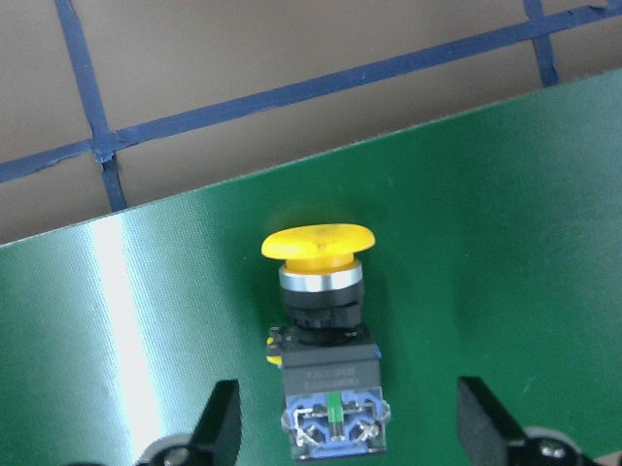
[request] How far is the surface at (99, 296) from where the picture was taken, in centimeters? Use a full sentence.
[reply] Seen from the camera, the surface at (99, 296) lies at a depth of 17.7 centimeters.
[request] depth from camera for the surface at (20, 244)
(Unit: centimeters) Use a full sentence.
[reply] Looking through the camera, the surface at (20, 244) is about 17.4 centimeters away.
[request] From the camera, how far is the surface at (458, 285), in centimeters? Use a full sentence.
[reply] From the viewpoint of this photo, the surface at (458, 285) is 18.1 centimeters away.
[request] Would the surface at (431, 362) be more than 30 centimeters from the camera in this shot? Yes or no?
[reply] no
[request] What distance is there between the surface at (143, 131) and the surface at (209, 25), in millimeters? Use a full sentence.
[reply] From the surface at (143, 131) to the surface at (209, 25) it is 67 millimeters.
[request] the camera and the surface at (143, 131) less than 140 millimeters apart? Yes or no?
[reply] no
